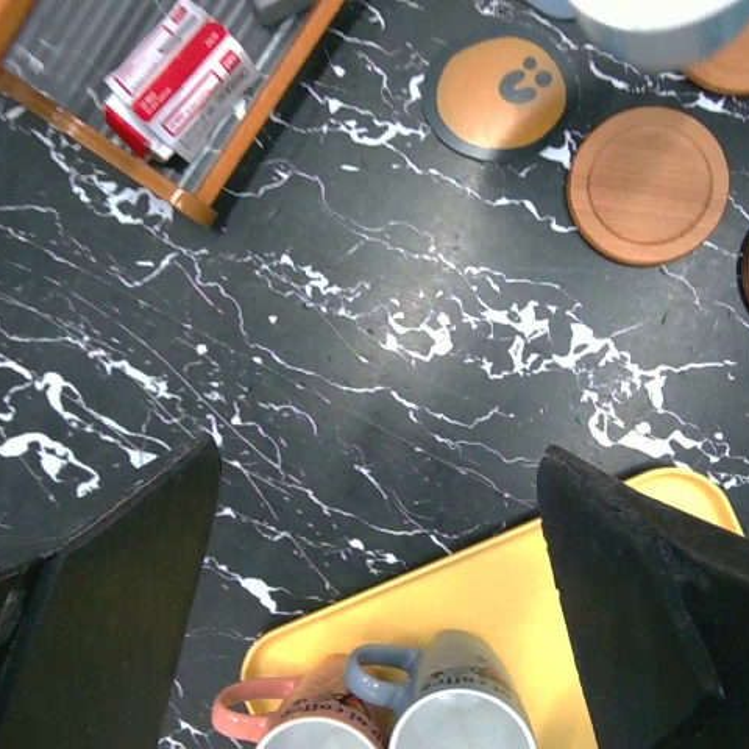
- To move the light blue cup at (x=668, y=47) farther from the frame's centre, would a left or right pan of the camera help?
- Left.
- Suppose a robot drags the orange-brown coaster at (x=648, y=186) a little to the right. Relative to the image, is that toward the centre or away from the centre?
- Away from the centre.
